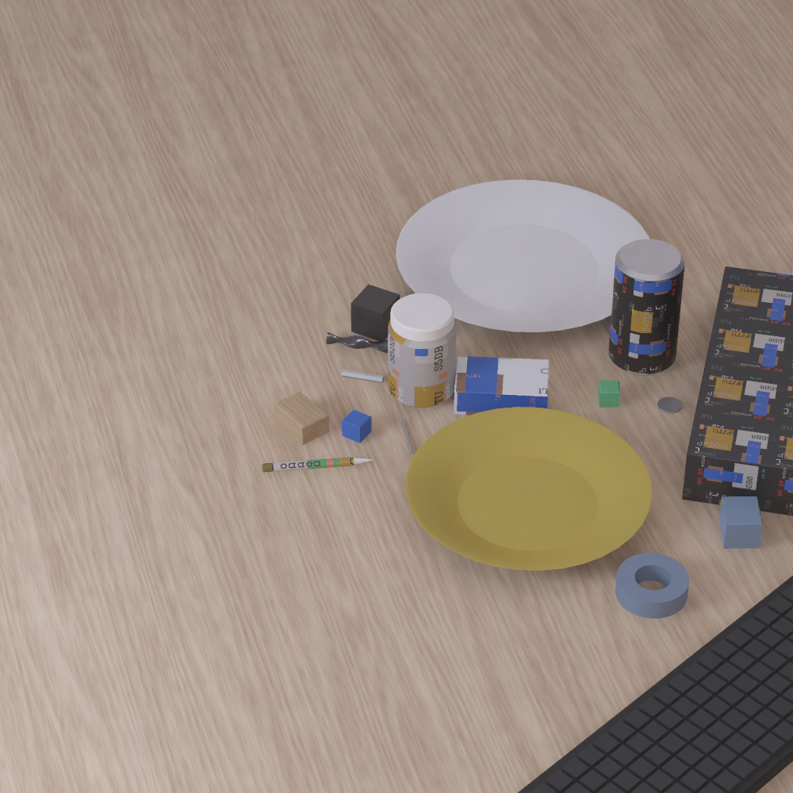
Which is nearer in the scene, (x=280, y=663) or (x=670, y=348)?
(x=280, y=663)

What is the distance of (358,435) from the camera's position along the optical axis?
232.6 cm

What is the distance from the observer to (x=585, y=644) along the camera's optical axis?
2128 millimetres

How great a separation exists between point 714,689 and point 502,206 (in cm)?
72.2

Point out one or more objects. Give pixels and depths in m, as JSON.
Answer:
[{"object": "block", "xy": [740, 522], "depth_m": 2.204}, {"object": "plate", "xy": [518, 254], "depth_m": 2.559}]

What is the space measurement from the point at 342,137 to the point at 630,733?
3.072 feet

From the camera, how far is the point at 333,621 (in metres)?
2.149

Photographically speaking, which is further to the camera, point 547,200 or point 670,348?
point 547,200

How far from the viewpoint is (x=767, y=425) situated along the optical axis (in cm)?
226.8

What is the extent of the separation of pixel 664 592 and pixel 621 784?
225mm

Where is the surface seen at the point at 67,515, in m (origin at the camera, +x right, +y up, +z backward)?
(-0.299, -0.108, -2.253)

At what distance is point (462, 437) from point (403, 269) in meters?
0.263

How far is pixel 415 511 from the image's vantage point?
2.221 meters

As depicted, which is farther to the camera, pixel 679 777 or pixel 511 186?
pixel 511 186

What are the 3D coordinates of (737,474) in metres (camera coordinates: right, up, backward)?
(0.308, -0.071, -2.239)

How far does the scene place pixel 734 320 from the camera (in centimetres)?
238.9

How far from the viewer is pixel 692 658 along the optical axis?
82.51 inches

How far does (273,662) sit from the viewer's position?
211.0 centimetres
